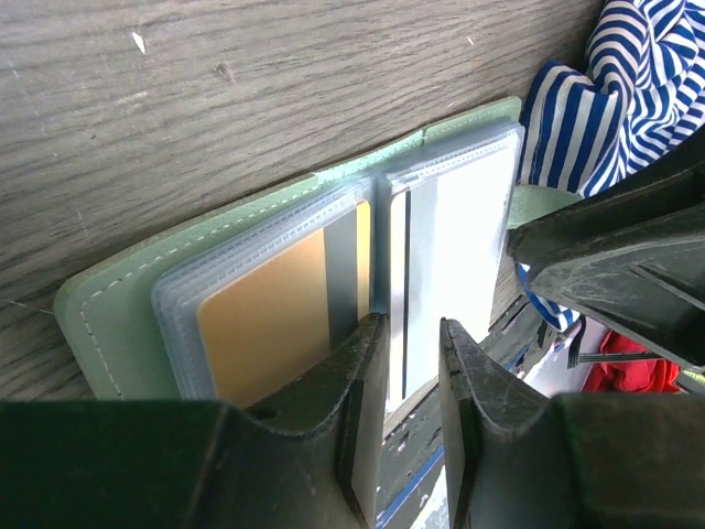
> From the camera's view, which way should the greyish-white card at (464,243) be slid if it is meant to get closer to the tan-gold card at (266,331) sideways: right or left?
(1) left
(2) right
(1)
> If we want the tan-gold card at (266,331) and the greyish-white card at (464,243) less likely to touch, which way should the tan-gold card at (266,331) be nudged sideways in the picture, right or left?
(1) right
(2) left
(2)
